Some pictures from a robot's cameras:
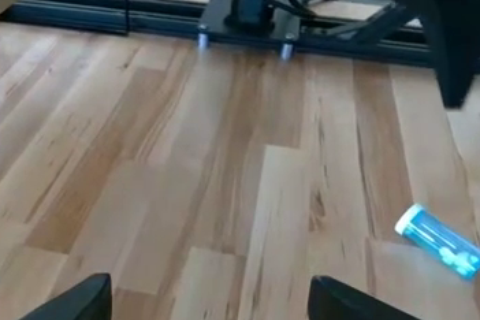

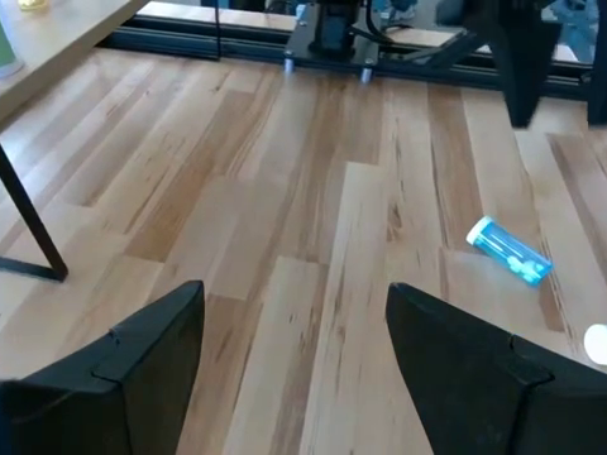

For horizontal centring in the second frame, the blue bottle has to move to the left.
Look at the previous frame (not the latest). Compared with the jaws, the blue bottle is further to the right in the image.
